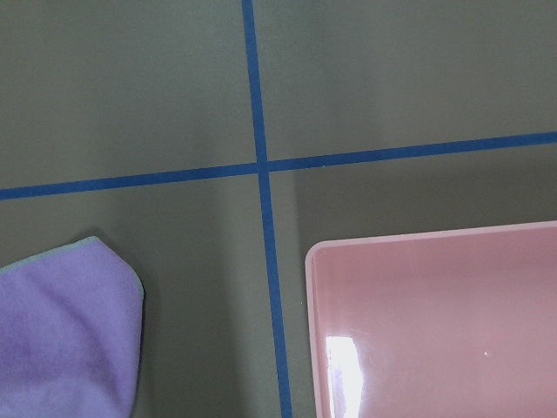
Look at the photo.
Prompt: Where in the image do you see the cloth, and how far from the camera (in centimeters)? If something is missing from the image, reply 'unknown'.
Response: (x=61, y=340), 36.6 cm

